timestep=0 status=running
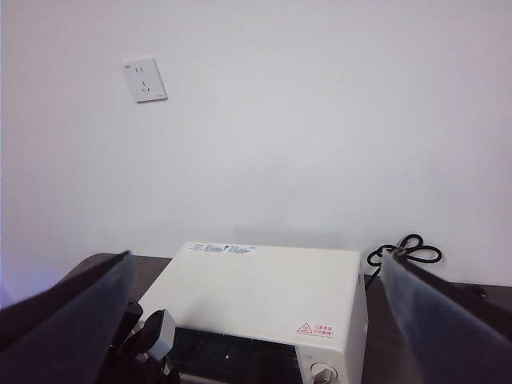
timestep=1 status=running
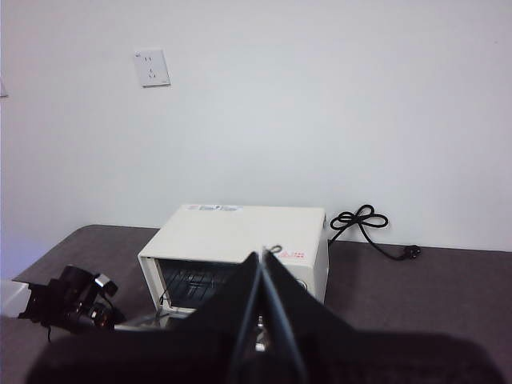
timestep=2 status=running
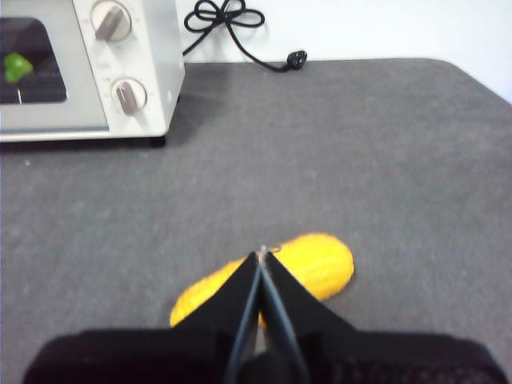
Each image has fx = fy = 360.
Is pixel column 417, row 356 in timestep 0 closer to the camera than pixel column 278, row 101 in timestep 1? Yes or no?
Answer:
Yes
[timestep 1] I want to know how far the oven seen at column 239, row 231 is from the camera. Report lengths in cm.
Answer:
75.8 centimeters
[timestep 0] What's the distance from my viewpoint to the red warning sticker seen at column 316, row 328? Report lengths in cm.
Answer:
49.5 centimeters
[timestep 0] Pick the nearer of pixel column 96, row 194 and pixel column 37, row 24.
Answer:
Pixel column 37, row 24
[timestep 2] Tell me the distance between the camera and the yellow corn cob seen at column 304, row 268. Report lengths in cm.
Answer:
24.9 centimeters
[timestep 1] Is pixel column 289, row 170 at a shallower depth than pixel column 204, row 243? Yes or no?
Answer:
No
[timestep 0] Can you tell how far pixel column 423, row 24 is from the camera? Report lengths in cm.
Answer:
56.5 centimeters
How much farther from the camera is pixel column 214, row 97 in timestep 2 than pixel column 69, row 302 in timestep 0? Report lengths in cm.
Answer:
48.6 centimeters
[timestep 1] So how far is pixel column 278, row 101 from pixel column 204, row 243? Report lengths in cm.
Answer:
39.0 centimeters
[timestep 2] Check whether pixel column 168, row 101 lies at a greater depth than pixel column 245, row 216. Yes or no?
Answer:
Yes
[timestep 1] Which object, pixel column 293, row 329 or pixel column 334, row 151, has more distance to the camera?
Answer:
Pixel column 334, row 151
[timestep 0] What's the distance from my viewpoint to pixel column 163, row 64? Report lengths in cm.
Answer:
74.3 centimeters
